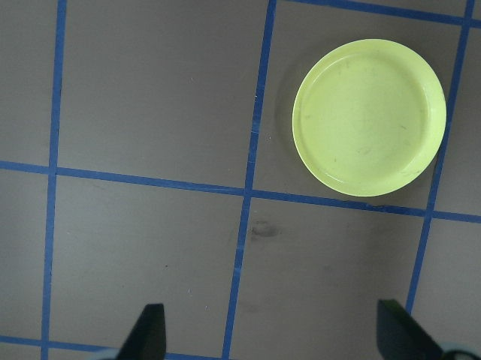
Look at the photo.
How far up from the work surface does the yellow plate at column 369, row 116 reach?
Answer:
1.6 centimeters.
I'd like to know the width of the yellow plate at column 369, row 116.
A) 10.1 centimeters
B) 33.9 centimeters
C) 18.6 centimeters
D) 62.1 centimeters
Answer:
C
